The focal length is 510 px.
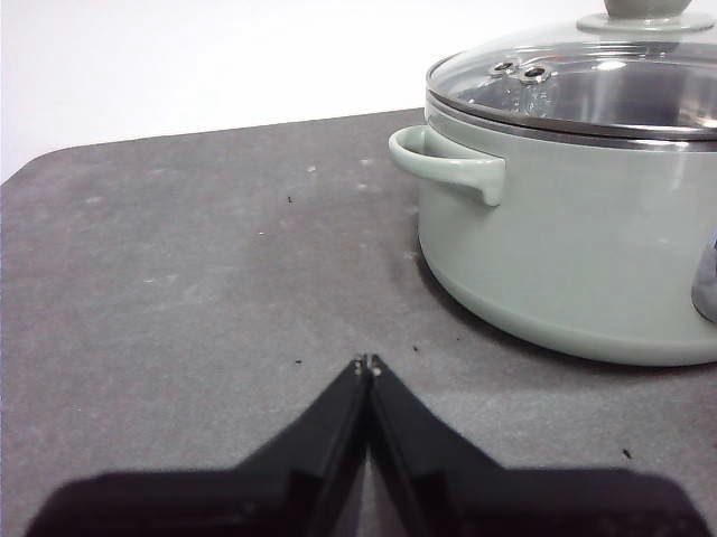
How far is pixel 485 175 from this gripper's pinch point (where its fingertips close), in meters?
0.147

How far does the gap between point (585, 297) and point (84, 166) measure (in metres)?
0.630

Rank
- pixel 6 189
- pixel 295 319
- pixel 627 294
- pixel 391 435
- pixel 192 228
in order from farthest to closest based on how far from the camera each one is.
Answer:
1. pixel 6 189
2. pixel 192 228
3. pixel 295 319
4. pixel 627 294
5. pixel 391 435

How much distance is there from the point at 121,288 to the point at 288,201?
0.184 metres

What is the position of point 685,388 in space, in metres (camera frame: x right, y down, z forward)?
(0.169, 0.064, 0.272)

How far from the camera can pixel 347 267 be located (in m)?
0.401

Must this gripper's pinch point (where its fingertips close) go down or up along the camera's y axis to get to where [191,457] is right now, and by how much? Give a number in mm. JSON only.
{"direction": "down", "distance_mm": 69}

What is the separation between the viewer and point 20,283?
1.358 ft

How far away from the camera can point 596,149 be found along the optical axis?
217mm

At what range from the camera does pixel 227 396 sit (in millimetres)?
293

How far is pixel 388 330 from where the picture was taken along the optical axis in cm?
33.2

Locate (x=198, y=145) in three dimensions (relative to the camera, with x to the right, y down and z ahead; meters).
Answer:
(-0.227, -0.167, 0.690)

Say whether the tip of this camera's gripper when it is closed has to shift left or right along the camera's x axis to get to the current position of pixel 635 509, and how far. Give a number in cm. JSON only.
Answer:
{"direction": "right", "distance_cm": 2.7}

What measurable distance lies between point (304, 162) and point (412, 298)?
1.011 ft

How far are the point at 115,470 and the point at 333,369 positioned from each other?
0.404ft

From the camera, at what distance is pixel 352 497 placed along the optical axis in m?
0.105

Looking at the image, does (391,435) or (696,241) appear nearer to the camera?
(391,435)

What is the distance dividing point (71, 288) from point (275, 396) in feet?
0.725

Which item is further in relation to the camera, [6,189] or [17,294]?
[6,189]

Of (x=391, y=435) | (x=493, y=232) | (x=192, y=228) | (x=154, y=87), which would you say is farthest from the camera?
(x=154, y=87)

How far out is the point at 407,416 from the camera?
95mm

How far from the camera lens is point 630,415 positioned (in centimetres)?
26.0

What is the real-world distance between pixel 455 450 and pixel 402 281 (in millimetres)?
297

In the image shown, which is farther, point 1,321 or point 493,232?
point 1,321

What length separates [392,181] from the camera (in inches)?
21.26

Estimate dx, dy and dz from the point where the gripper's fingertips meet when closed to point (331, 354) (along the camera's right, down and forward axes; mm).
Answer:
(-22, 26, 185)

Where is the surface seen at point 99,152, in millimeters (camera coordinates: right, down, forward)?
(-364, -159, 696)
